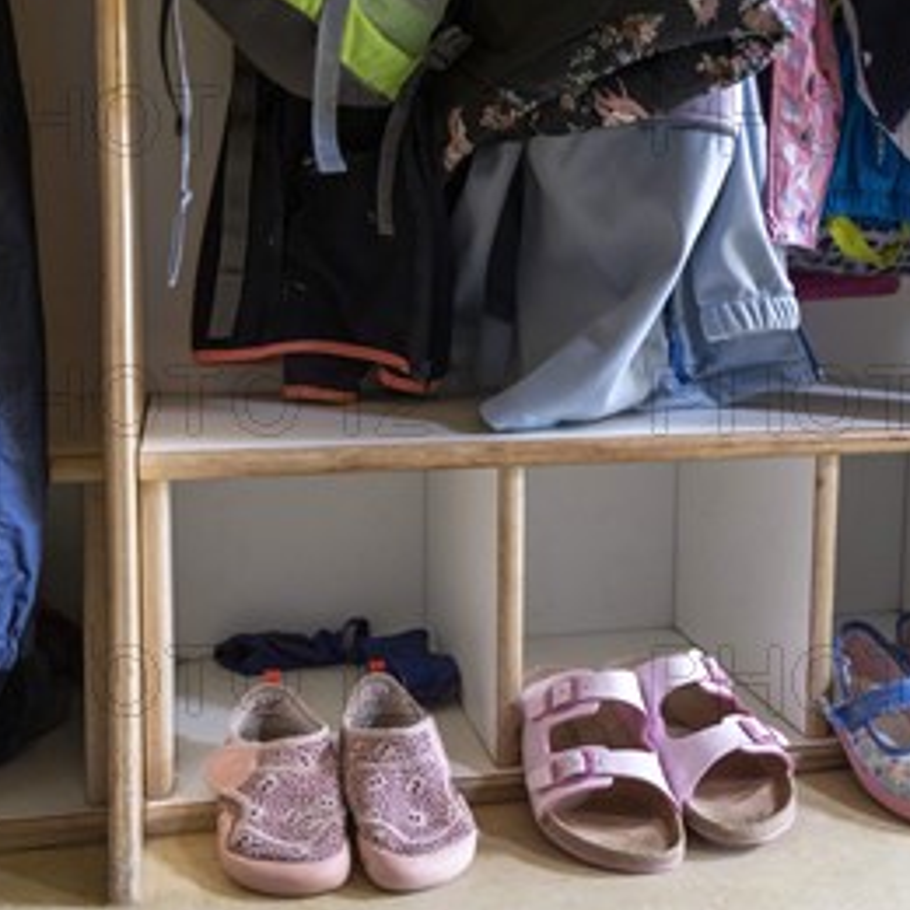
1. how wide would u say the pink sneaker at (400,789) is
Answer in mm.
Something like 58 mm.
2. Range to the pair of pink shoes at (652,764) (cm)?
134.8 cm, roughly.
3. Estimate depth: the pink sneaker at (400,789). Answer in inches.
Estimated at 52.1 in.
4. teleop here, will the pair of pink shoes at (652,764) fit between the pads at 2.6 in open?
no
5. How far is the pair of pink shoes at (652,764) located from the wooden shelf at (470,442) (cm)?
It's about 21.0 cm.
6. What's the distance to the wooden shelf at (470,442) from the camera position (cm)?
Around 132.2 cm.
